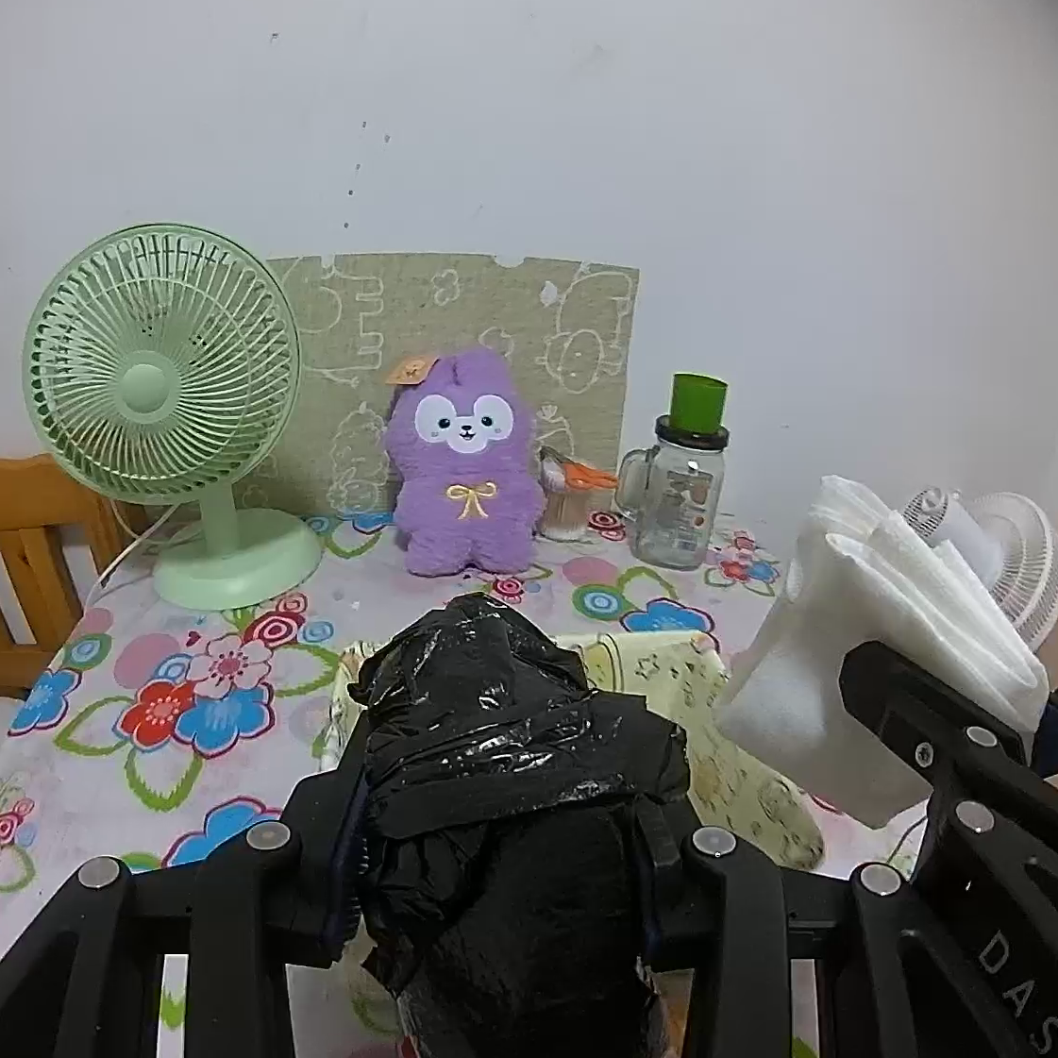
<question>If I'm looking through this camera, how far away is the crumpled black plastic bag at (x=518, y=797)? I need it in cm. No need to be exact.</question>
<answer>Relative to the camera, the crumpled black plastic bag at (x=518, y=797) sits at a depth of 9 cm.</answer>
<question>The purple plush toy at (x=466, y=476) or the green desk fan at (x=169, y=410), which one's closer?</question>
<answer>In this photo, of the green desk fan at (x=169, y=410) and the purple plush toy at (x=466, y=476), the one closer to the camera is the green desk fan.</answer>
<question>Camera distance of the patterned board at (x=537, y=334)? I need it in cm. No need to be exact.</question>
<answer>Along the camera's viewing axis, the patterned board at (x=537, y=334) is 56 cm out.</answer>
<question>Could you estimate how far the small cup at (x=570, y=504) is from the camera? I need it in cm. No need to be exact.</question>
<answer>The small cup at (x=570, y=504) lies at roughly 58 cm from the camera.</answer>
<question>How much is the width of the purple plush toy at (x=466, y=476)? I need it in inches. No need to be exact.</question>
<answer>The span of the purple plush toy at (x=466, y=476) from edge to edge is 5 in.</answer>
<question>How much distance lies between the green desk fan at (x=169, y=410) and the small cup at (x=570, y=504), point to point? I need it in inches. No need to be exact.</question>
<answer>From the green desk fan at (x=169, y=410) to the small cup at (x=570, y=504) it is 15 in.</answer>
